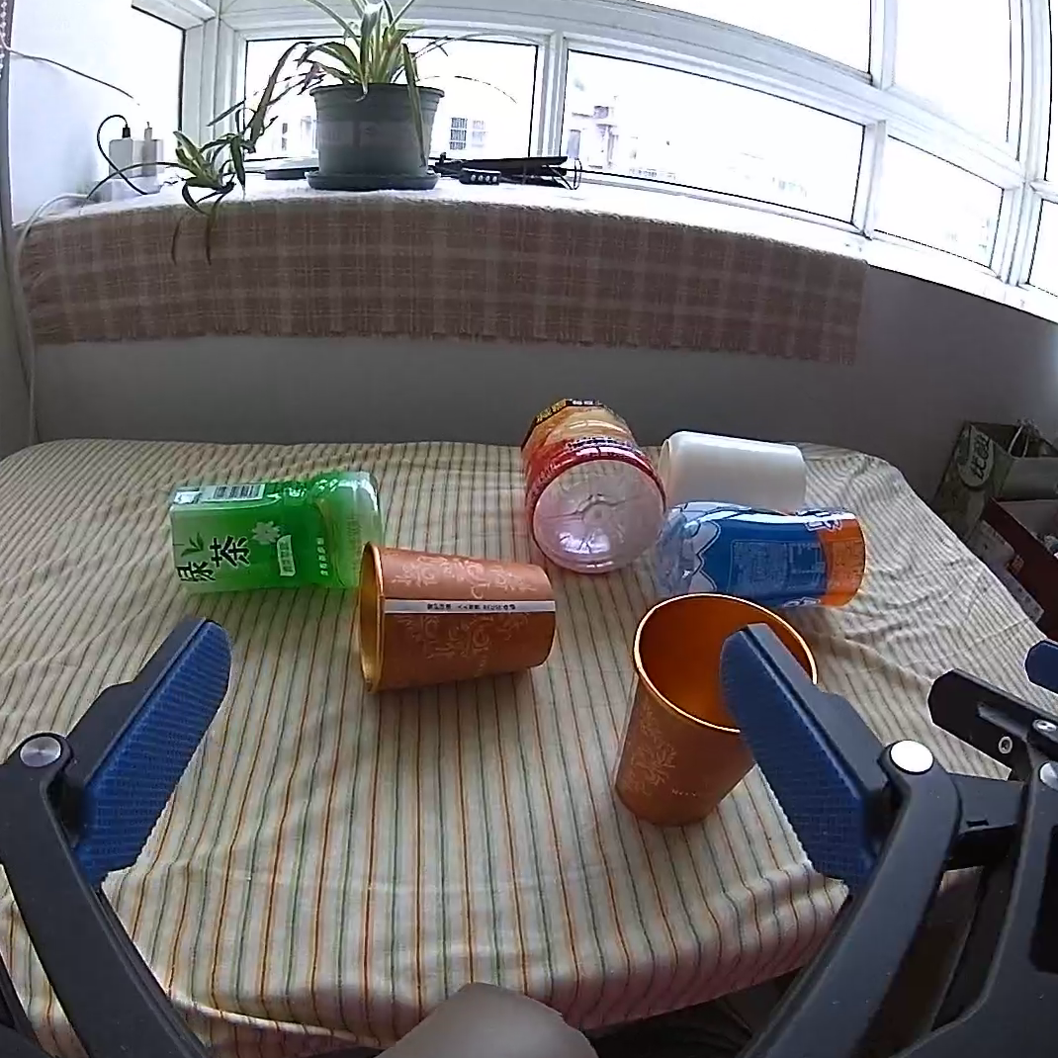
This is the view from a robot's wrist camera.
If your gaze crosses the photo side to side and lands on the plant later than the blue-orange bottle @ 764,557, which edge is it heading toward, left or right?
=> Left
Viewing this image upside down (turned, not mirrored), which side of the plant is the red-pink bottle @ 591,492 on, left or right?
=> Left
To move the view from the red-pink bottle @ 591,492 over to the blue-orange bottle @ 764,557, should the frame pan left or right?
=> Right
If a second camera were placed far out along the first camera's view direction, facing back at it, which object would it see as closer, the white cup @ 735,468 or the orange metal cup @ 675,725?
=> The white cup
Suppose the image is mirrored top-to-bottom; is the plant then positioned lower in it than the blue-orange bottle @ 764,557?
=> Yes
